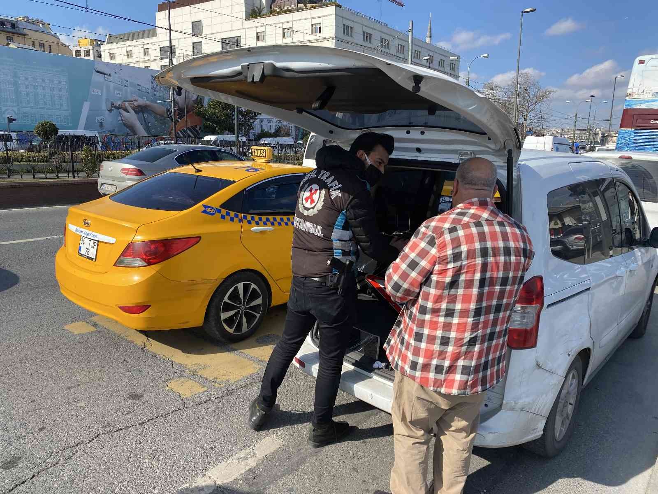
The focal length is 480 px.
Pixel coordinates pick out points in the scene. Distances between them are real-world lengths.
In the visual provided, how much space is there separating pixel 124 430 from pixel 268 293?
181 cm

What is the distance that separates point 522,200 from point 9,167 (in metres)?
16.5

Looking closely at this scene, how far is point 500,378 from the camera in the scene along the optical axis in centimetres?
211

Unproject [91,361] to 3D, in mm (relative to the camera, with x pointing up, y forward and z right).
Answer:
(-913, 3795, -1896)

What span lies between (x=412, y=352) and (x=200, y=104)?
54001mm

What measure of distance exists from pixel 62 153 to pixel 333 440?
671 inches

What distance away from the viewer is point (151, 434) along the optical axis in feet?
9.62

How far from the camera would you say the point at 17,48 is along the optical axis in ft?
125

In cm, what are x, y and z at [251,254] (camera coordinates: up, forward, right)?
(-7, 421, -68)

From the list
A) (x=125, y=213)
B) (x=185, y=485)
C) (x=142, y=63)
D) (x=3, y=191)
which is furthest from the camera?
(x=142, y=63)

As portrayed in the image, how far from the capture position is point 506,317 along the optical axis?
204cm

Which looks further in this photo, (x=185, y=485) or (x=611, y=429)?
(x=611, y=429)

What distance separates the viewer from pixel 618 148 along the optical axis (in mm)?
13375

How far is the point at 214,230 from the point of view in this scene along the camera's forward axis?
13.0 feet

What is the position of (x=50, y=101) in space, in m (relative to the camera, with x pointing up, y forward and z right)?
(12.41, 40.53, -23.68)

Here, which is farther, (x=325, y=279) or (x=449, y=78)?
(x=325, y=279)

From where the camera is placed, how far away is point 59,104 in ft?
135

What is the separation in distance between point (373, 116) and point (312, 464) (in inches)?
94.5

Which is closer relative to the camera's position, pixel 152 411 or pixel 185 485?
pixel 185 485

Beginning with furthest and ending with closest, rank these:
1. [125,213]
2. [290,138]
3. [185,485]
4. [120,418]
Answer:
[290,138] > [125,213] > [120,418] > [185,485]

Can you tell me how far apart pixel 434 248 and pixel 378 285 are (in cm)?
137

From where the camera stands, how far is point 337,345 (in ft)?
8.85

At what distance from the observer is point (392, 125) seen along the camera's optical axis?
11.2ft
